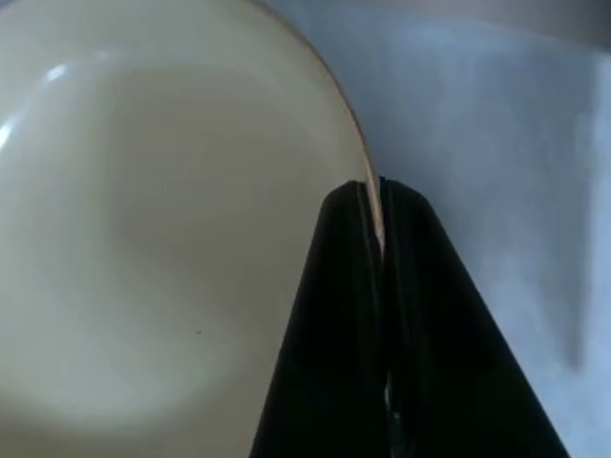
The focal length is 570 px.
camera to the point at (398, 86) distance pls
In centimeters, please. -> 65.8 centimeters
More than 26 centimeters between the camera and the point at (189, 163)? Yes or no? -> No
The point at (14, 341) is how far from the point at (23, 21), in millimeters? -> 90 millimeters
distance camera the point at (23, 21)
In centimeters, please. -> 15.8 centimeters
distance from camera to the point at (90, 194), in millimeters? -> 171 millimeters
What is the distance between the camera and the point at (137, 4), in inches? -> 5.9 inches
